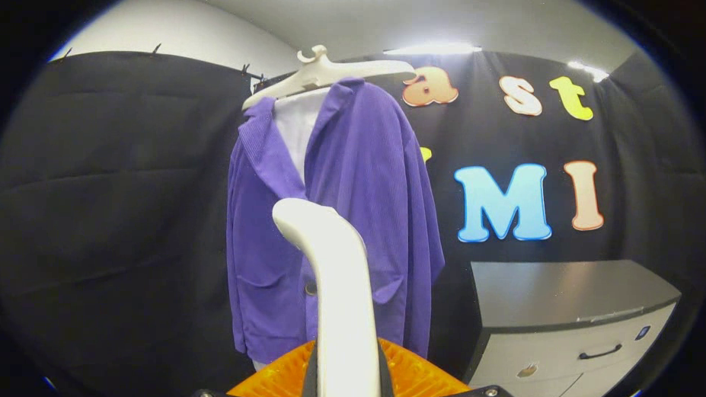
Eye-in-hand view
the point at (177, 373) distance to camera = 547 millimetres
distance from camera to the point at (468, 235) = 809 millimetres
the point at (240, 238) or the point at (306, 354) farther away = the point at (240, 238)
depth reading for the point at (285, 59) = 2388 millimetres
